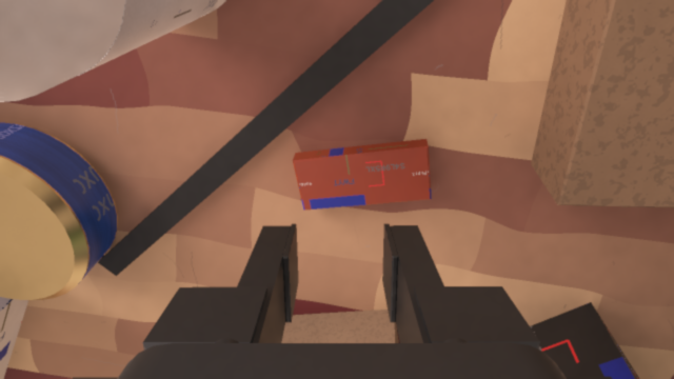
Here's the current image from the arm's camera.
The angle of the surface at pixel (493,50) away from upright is 90 deg.
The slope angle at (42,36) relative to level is 68 deg.
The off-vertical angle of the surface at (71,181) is 0 deg.
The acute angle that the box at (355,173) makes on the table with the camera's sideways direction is 9 deg.
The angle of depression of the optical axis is 59 deg.
